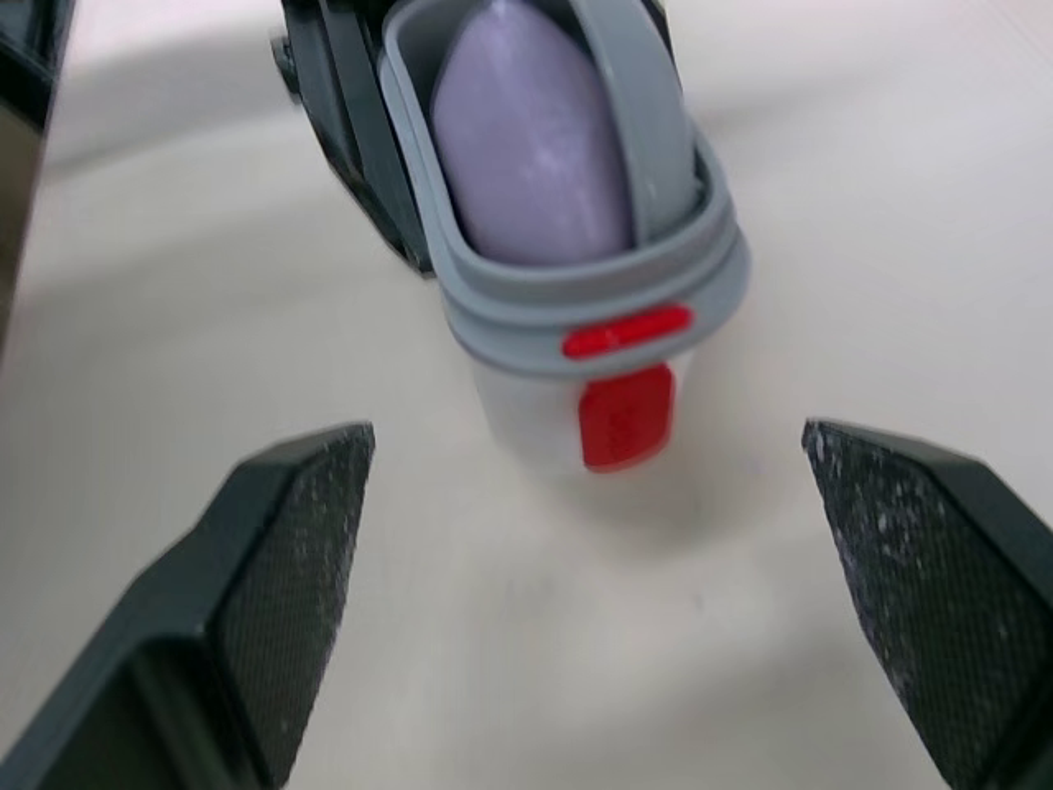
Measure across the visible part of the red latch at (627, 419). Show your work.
Physical size ~ 1.8 cm
Opposite edges: (581, 432), (671, 407)
Size in the image = sqrt((671 - 581)**2 + (432 - 407)**2) = 93 px
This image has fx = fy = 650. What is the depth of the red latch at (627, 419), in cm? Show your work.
Distance = focal length * physical size / size in the image = 650 * 1.8 / 93 = 12.6 cm
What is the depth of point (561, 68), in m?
0.104
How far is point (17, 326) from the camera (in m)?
0.240
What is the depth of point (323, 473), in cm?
8.0
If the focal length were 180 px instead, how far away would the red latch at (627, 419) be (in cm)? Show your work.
Distance = focal length * physical size / size in the image = 180 * 1.8 / 93 = 3.5 cm
